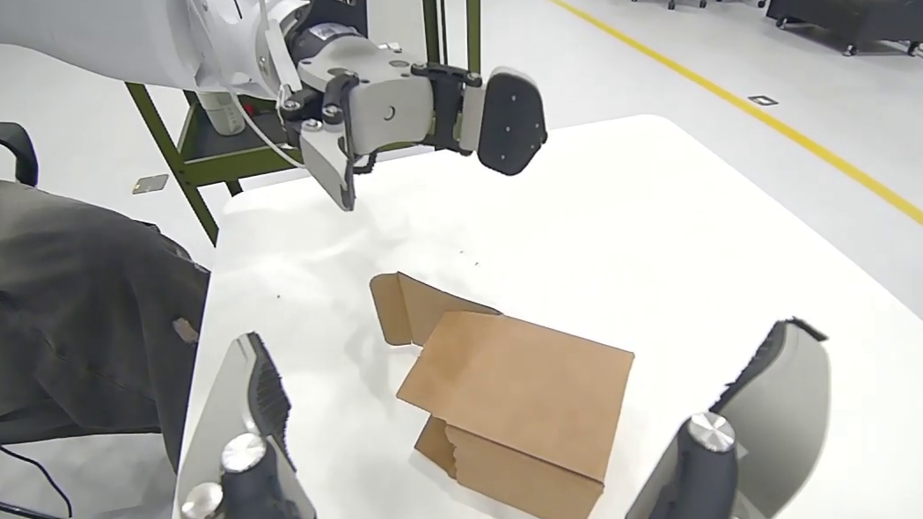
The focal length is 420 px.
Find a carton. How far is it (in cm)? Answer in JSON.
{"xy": [525, 386], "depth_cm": 22.9}
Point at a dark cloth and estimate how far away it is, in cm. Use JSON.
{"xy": [53, 317], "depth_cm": 42.7}
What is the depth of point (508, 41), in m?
2.833
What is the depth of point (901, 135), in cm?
194.0
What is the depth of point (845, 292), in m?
0.364
